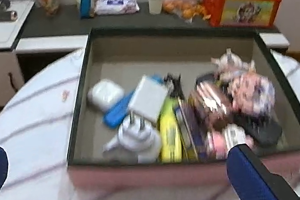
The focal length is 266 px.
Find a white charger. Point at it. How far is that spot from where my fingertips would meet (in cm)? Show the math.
Where the fingertips would meet: pixel (114, 139), depth ≈ 13.1 cm
White charger: pixel (146, 97), depth ≈ 32.5 cm
Forward = object depth - fingertip depth = 32.5 - 13.1 = 19.4 cm
Right of the fingertips ≈ 3.9 cm
Down from the fingertips ≈ -0.1 cm
Straight-line distance = √(forward² + right² + down²) = √(19.4² + 3.9² + (-0.1)²) = 19.8 cm
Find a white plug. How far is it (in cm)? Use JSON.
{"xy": [136, 138], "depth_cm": 26.0}
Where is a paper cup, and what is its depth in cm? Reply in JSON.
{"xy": [156, 1], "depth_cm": 114.8}
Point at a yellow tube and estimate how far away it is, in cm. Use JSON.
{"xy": [169, 131], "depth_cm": 30.7}
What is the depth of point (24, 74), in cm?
110.4
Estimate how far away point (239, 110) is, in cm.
31.2
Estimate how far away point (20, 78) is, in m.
1.086
